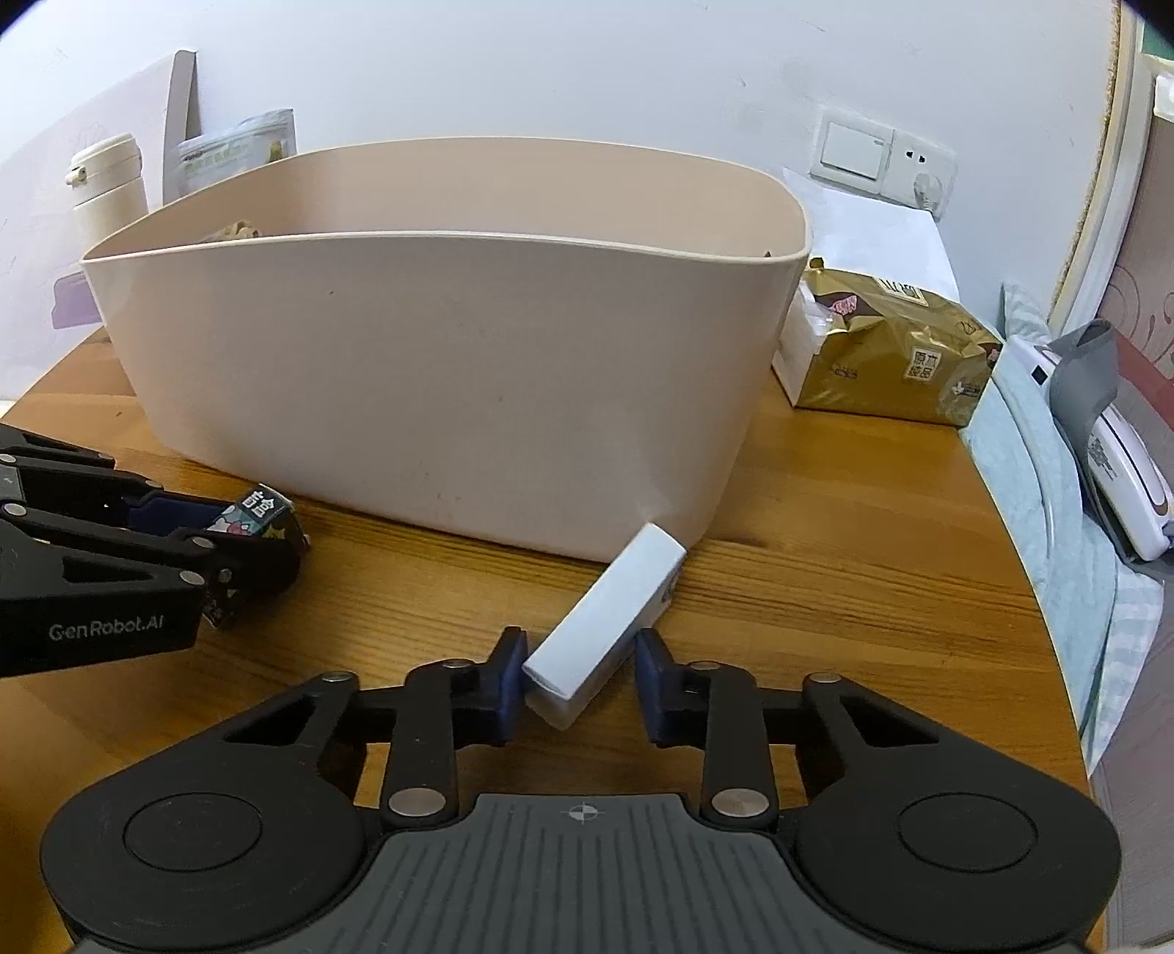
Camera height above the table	0.153 meters
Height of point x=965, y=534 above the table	0.000 meters
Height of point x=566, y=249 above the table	0.117 meters
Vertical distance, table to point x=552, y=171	0.098 meters
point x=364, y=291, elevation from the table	0.104 meters
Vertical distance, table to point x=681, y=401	0.081 meters
